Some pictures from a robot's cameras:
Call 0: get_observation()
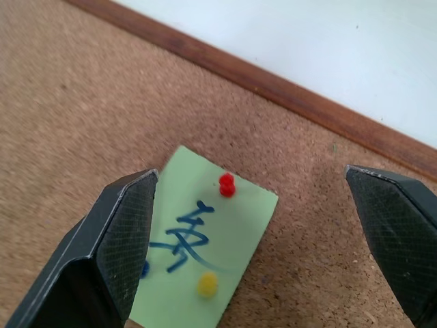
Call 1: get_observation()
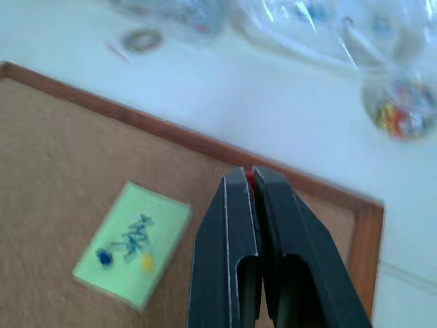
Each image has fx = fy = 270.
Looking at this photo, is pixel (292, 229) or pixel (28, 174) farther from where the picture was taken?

Pixel (28, 174).

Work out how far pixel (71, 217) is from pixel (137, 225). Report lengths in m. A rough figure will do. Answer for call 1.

0.05 meters.

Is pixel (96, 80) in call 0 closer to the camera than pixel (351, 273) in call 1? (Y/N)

Y.

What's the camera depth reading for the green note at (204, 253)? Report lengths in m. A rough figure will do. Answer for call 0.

0.11 meters.

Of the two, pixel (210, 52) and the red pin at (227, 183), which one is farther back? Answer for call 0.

Pixel (210, 52).

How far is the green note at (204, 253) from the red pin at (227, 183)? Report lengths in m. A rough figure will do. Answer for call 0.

0.03 meters.

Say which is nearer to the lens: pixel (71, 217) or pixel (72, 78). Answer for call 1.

Pixel (71, 217).

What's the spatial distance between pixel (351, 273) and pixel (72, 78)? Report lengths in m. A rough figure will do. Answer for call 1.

0.32 meters.

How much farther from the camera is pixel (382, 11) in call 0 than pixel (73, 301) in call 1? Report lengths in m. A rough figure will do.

0.04 meters.

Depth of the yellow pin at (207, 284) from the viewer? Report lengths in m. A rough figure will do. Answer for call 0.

0.10 meters.

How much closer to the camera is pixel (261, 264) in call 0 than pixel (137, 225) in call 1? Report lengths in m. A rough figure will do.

0.08 meters.

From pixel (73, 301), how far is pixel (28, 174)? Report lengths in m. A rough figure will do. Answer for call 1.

0.11 meters.

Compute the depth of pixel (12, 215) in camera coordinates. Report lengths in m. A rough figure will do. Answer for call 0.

0.11 meters.

